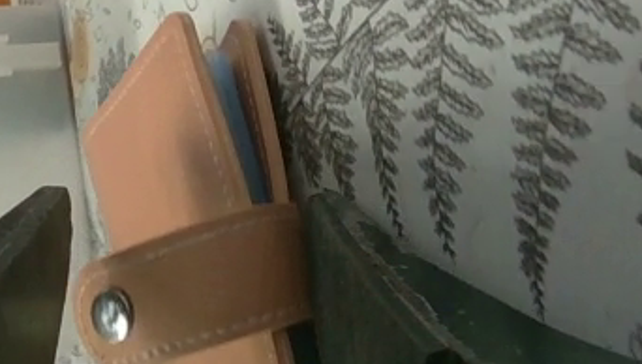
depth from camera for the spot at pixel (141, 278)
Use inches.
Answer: The camera is 5.5 inches from the spot at pixel (141, 278).
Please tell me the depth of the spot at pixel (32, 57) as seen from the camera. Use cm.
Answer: It's 32.8 centimetres away.
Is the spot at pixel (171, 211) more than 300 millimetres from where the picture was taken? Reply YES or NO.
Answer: NO.
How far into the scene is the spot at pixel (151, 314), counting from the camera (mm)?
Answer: 142 millimetres, roughly.
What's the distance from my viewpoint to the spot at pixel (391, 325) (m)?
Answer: Estimated at 0.091 metres.
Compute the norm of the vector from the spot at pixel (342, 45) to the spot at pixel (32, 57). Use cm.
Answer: Roughly 22.2 centimetres.
